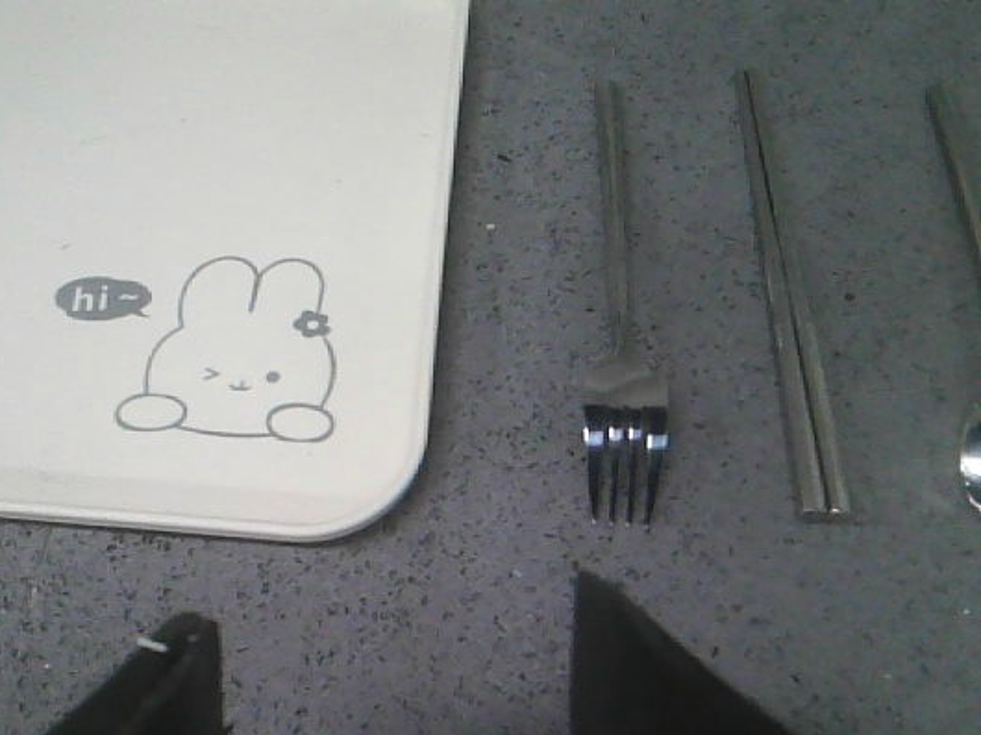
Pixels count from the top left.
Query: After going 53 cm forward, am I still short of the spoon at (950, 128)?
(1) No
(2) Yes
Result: 1
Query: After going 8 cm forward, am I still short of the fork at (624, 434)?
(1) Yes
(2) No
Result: 1
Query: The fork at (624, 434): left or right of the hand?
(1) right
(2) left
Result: 1
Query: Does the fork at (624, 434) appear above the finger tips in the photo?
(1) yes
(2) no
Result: 1
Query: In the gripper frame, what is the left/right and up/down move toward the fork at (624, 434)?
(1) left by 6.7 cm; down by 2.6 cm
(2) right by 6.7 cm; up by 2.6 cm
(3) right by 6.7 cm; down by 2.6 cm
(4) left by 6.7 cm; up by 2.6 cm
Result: 3
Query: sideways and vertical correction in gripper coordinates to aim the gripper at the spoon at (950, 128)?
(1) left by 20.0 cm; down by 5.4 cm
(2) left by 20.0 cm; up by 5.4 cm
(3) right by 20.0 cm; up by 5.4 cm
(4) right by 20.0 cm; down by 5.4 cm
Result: 3
